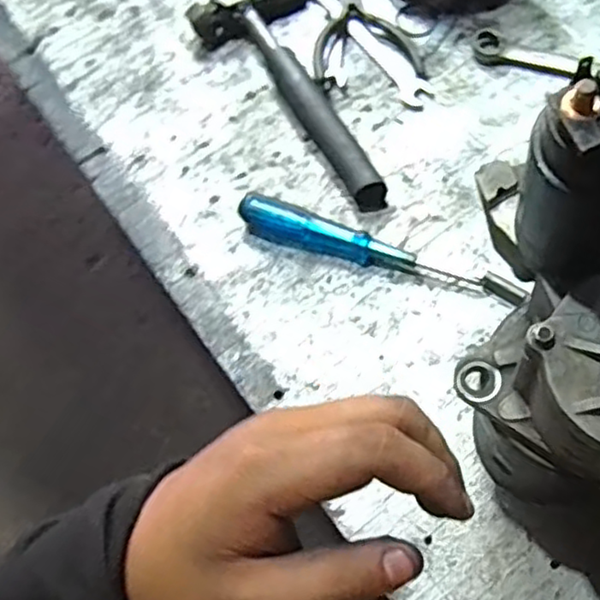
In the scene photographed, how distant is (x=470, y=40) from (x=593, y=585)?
471mm

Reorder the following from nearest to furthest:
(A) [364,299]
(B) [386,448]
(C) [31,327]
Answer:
1. (B) [386,448]
2. (A) [364,299]
3. (C) [31,327]

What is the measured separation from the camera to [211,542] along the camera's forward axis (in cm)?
21.3

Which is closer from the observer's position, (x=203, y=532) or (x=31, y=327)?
(x=203, y=532)

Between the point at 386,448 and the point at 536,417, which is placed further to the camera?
the point at 536,417

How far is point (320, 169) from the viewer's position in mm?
585

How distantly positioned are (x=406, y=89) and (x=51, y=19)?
33.2 centimetres

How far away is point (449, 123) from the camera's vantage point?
579 millimetres

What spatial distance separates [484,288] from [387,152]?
0.15 m

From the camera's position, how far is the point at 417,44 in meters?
0.62

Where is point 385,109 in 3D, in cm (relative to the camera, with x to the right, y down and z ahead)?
(7.9, -16.3, 59.9)

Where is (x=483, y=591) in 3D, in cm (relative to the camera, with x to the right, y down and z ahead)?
(12.4, 19.8, 42.6)

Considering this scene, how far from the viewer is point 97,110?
65.2 centimetres

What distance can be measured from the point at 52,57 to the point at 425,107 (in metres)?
0.34

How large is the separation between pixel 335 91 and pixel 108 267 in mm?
1145

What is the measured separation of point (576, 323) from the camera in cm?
28.3

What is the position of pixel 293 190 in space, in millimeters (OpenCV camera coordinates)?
(1, -88, 586)

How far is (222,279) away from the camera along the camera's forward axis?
22.07 inches

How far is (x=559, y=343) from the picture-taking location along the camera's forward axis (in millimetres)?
281

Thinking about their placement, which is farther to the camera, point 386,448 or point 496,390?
point 496,390

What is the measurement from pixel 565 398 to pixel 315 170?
36.1cm

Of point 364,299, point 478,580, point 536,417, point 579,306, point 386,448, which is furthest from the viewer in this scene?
point 364,299

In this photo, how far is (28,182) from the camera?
5.404 ft
